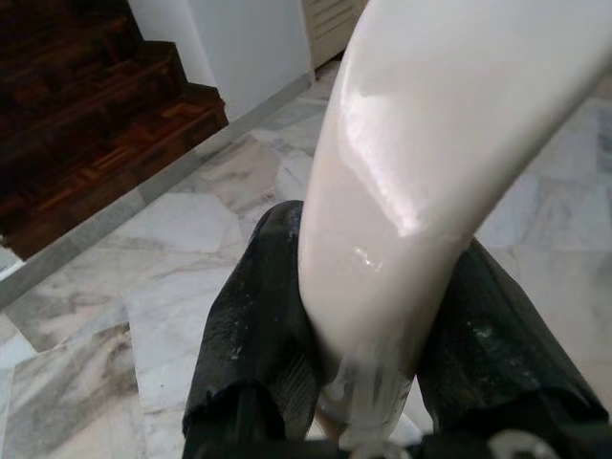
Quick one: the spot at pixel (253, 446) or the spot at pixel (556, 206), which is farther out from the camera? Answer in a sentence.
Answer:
The spot at pixel (556, 206) sits farther back.
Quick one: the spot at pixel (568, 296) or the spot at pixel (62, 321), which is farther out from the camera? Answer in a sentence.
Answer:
The spot at pixel (62, 321) sits farther back.
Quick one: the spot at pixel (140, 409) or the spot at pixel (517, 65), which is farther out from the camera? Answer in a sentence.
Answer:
The spot at pixel (140, 409) sits farther back.
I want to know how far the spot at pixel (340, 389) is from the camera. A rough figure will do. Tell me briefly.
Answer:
Looks like 7 cm.
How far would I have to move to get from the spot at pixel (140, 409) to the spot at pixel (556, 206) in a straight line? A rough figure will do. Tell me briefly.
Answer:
About 120 cm, straight-line.
